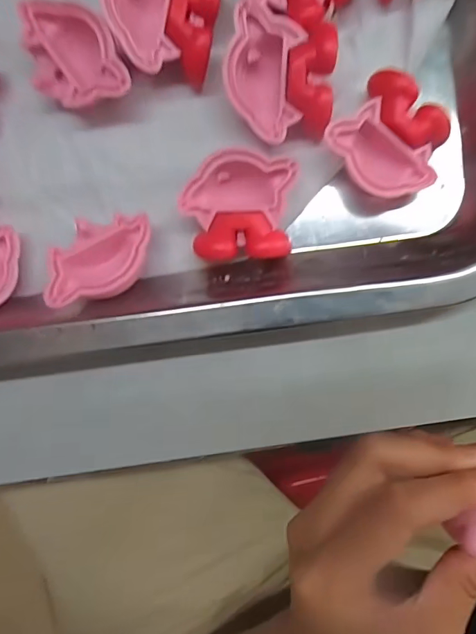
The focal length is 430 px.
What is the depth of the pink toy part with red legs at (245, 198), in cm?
14.0
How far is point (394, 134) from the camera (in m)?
0.133
